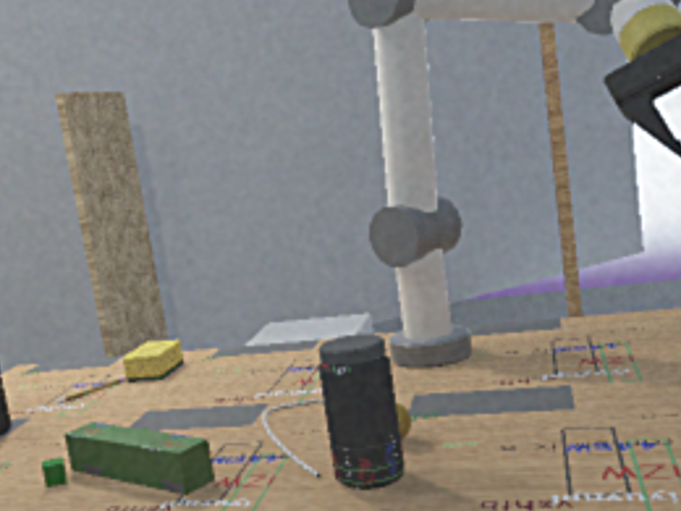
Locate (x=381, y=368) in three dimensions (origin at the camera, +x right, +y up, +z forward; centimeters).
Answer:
(3.5, -10.4, 84.4)

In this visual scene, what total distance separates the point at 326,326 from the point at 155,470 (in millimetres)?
2034

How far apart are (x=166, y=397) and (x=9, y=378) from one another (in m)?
0.414

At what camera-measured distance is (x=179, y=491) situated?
0.890m

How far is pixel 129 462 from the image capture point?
3.045 ft

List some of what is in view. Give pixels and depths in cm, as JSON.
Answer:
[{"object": "box", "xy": [140, 457], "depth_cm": 91.6}, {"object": "sponge", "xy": [153, 360], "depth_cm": 135.6}]

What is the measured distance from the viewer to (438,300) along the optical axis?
49.44 inches

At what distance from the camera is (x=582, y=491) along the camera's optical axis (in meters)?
0.809

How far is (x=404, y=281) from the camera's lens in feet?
4.125

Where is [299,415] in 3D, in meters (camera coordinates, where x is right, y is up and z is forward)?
(-0.049, -0.195, 1.105)

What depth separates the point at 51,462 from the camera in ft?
3.143

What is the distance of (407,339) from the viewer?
127.0 cm

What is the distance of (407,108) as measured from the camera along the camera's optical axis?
1209 millimetres
